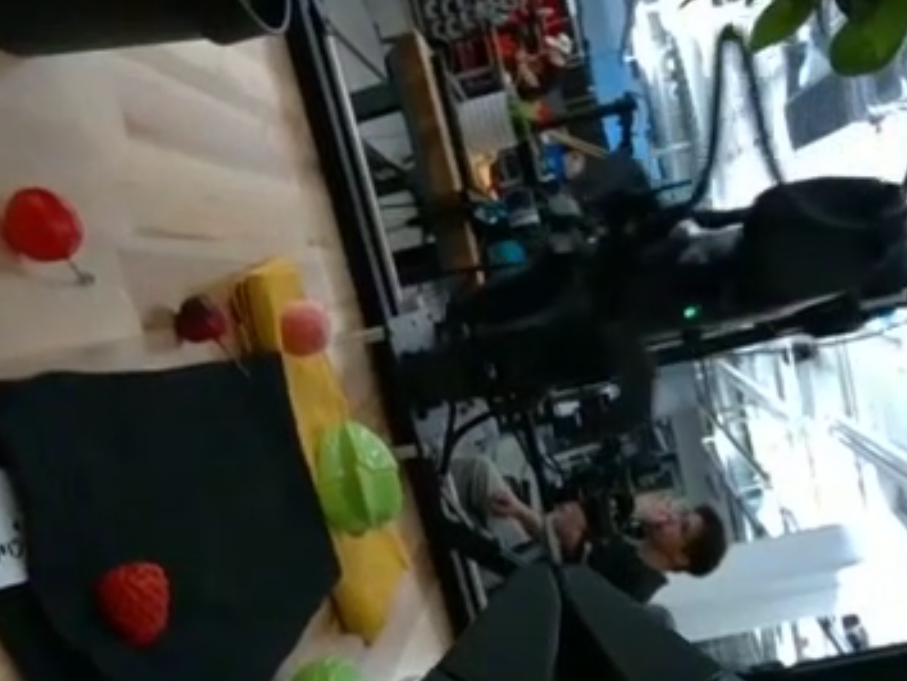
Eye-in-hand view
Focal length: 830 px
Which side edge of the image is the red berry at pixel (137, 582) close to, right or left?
left
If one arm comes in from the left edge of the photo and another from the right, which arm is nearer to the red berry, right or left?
left
